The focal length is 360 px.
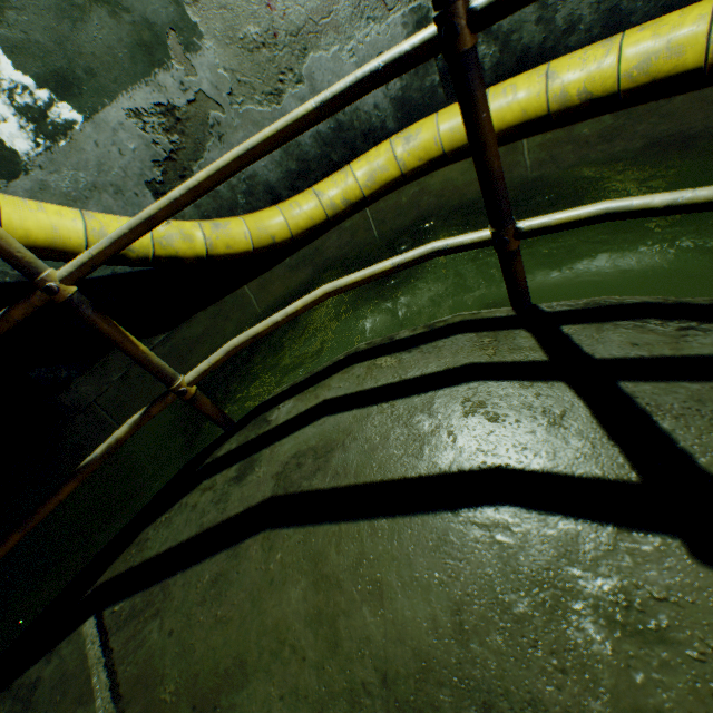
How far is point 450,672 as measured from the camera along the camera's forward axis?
62cm

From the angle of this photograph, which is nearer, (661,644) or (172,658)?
(661,644)

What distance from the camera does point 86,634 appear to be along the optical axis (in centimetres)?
105

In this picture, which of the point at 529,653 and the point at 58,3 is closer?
the point at 529,653

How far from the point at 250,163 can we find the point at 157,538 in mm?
1196

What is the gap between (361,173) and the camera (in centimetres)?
371

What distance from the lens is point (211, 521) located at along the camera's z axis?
1.12 m

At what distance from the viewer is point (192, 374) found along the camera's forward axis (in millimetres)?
1242

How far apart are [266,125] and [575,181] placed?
117 inches

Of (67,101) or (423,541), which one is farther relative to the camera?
(67,101)

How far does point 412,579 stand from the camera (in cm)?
74

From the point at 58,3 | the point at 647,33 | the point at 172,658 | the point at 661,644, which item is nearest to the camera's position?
the point at 661,644

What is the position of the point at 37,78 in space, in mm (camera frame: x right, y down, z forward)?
(-2618, -2280, 2924)

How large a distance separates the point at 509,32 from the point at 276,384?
362 cm

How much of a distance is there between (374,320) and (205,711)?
2699 millimetres

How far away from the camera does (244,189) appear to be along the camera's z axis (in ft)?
12.9

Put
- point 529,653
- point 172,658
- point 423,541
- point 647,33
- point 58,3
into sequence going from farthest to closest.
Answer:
point 58,3 → point 647,33 → point 172,658 → point 423,541 → point 529,653

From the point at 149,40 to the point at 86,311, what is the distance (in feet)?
11.5

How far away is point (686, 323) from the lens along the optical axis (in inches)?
32.8

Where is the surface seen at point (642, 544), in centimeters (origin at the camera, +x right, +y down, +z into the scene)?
(49, 32, 61)

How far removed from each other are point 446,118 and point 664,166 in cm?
180

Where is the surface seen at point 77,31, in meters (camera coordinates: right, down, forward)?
(-2.28, -2.65, 2.91)

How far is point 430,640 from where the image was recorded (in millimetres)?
662
